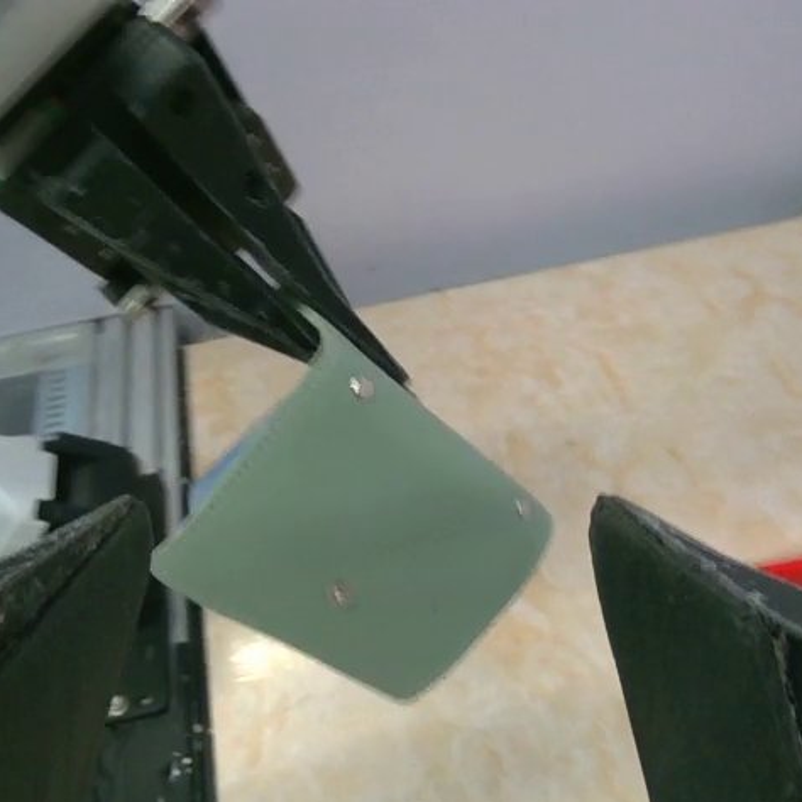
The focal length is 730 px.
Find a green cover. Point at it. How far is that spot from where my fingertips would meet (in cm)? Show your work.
Where the fingertips would meet: pixel (370, 512), depth ≈ 14.9 cm
Green cover: pixel (361, 542), depth ≈ 21.8 cm
Ahead = object depth - fingertip depth = 21.8 - 14.9 = 6.9 cm
Right of the fingertips ≈ -0.5 cm
Down from the fingertips ≈ 1.9 cm
Straight-line distance = √(ahead² + right² + down²) = √(6.9² + (-0.5)² + 1.9²) = 7.2 cm
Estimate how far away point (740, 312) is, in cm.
69.2
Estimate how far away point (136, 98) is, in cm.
17.5
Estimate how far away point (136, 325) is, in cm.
74.0
